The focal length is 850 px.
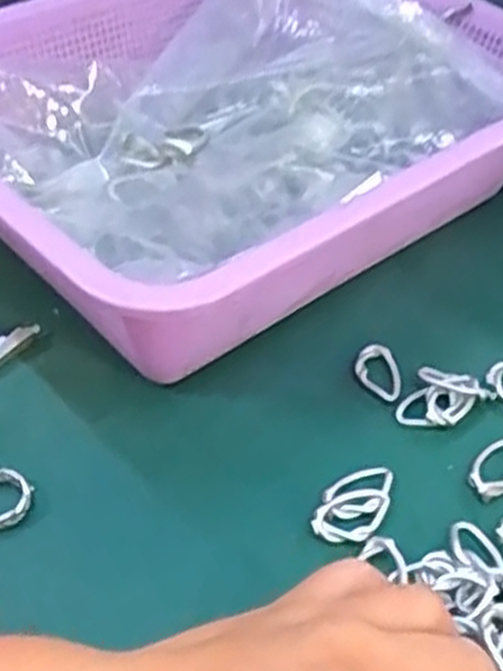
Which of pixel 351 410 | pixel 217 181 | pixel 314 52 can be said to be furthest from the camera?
pixel 314 52

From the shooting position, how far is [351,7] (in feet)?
1.411

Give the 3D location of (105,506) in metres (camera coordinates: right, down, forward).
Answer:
(-0.057, 0.067, 0.330)

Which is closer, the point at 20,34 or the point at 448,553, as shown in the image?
the point at 448,553

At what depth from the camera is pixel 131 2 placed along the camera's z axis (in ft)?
1.540

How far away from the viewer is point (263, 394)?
1.214 ft

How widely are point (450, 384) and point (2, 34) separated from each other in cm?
27.0

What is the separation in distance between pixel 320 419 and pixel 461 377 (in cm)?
6.9

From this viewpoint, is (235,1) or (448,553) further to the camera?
(235,1)

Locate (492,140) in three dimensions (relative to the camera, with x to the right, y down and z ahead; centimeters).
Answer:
(10.4, -8.4, 37.6)

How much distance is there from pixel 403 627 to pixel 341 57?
0.305m

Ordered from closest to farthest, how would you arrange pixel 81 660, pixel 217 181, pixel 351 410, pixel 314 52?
pixel 81 660
pixel 351 410
pixel 217 181
pixel 314 52

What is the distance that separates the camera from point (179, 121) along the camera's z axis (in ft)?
1.476

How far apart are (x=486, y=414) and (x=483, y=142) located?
0.383 ft

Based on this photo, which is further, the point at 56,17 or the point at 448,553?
the point at 56,17

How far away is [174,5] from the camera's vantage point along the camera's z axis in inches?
18.90

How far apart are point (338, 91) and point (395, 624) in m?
0.294

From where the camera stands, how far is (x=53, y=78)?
17.46 inches

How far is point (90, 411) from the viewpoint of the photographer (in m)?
0.360

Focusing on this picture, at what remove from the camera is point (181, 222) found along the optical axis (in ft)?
1.310

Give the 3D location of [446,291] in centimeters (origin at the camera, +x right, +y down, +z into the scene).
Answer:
(9.6, -2.2, 42.6)

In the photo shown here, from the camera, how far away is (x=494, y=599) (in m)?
0.289

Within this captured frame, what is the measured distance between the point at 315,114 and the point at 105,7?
127 mm
